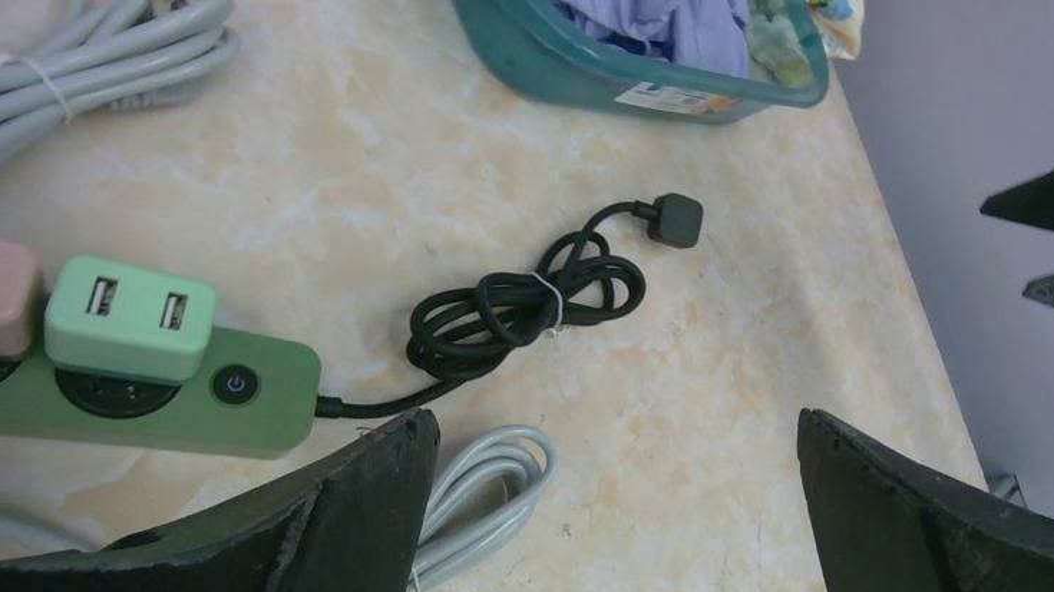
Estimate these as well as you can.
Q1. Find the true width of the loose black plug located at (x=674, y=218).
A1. 49 millimetres

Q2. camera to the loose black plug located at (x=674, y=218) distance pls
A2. The camera is 436 millimetres from the loose black plug located at (x=674, y=218).

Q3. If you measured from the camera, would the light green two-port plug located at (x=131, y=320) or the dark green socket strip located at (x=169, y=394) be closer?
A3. The light green two-port plug is in front.

